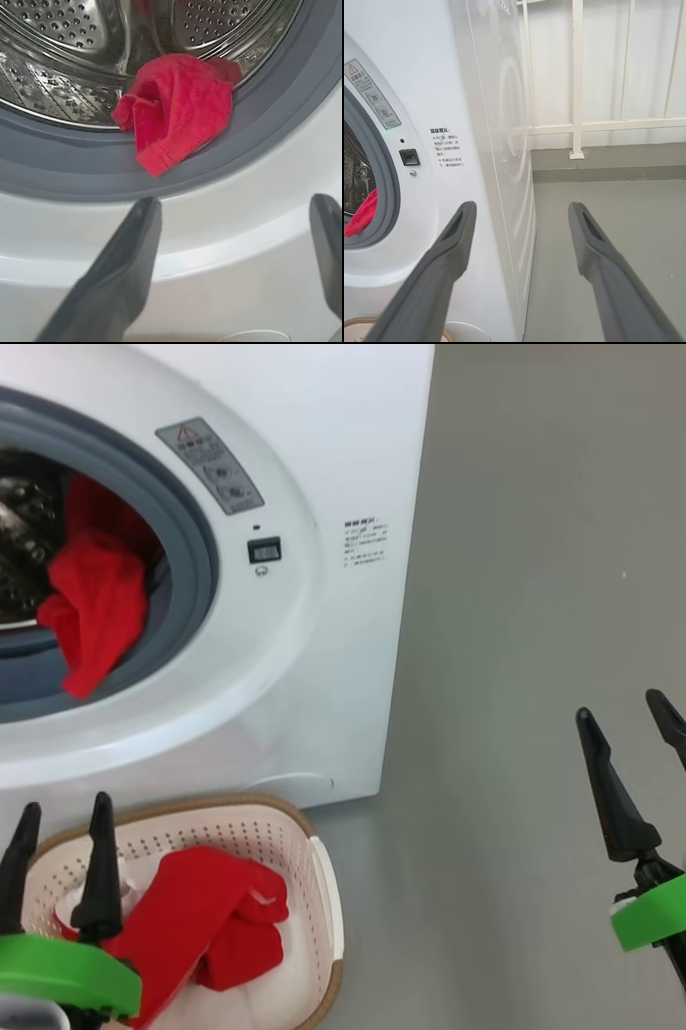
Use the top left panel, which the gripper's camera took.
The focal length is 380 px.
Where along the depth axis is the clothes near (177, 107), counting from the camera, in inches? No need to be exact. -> The clothes near (177, 107) sits about 11 inches away.
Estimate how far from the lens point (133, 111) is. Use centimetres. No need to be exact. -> Roughly 32 centimetres.
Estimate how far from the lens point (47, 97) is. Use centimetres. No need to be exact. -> Roughly 56 centimetres.
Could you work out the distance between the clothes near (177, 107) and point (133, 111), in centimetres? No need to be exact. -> Just about 6 centimetres.
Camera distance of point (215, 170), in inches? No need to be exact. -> 11 inches from the camera.
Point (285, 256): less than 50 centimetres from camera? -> Yes.
